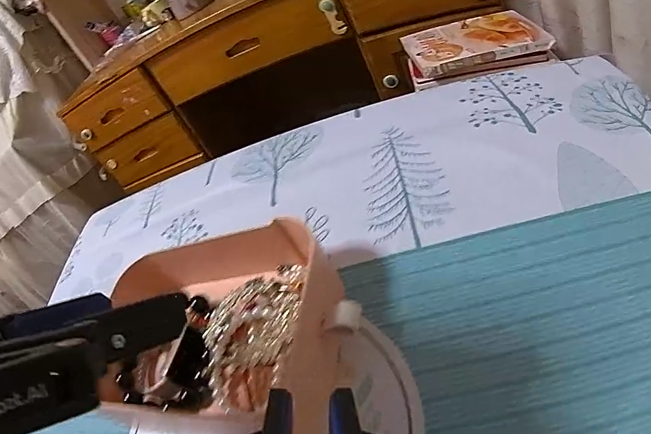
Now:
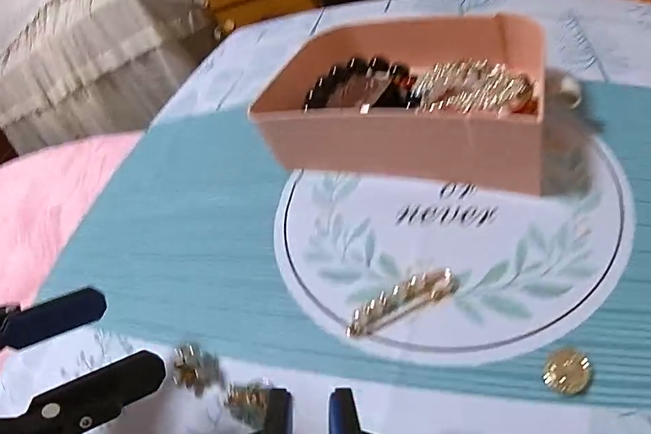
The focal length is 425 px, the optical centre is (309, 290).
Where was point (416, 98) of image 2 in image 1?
[208, 349]
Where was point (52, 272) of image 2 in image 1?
out of view
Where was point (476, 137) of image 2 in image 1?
[239, 426]
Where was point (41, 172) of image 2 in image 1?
out of view
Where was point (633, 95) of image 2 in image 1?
[447, 257]
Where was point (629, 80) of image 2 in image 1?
[444, 232]
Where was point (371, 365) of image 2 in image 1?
out of view
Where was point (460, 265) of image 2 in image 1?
out of view
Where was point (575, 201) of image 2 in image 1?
out of view
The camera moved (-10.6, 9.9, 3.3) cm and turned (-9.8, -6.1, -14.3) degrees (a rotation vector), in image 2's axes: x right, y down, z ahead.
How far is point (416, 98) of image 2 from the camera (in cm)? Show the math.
Same point in image 1: (208, 349)
Lens distortion: too large to triangulate
Depth: about 24.4 cm
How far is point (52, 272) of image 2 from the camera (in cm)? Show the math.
Same point in image 1: out of view, so can't triangulate
Depth: about 33.3 cm
